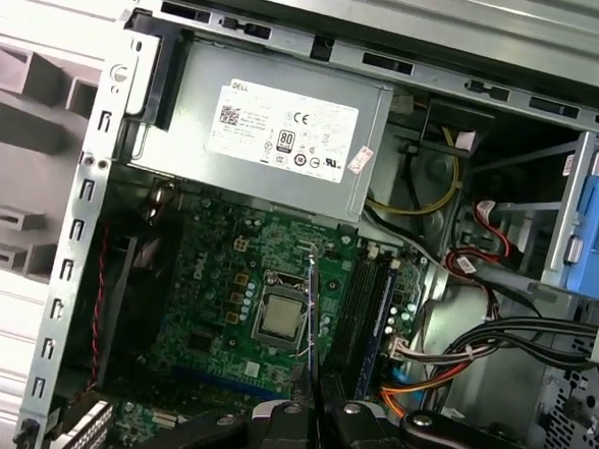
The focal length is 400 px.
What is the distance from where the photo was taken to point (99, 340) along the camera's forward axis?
22.5cm

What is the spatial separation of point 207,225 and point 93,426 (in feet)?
0.622

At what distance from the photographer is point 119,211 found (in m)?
0.248

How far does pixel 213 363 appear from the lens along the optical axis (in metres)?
0.371

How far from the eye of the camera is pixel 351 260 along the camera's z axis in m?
0.368

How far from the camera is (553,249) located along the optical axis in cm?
21.9

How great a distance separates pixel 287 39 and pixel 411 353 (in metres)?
0.256

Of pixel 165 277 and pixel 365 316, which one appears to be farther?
pixel 365 316

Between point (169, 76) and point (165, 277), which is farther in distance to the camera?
point (165, 277)

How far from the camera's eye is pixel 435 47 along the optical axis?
0.209m

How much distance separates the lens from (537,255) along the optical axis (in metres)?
0.372

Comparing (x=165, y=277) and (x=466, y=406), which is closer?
(x=165, y=277)

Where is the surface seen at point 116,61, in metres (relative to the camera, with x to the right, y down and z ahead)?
(-0.097, -0.087, 0.210)

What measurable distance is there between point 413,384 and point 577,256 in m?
0.166

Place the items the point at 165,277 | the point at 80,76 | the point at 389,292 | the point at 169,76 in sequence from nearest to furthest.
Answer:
the point at 169,76
the point at 165,277
the point at 389,292
the point at 80,76

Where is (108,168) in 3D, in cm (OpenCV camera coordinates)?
(-10.2, -3.0, 21.1)

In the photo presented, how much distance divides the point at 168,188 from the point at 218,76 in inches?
5.22

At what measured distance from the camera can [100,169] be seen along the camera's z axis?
0.211 m

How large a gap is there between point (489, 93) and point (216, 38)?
0.150 m

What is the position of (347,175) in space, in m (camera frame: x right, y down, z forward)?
(0.027, -0.027, 0.225)

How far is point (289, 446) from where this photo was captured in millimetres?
91

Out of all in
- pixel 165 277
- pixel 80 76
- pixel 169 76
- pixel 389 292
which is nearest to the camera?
pixel 169 76

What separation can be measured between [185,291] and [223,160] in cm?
18.5
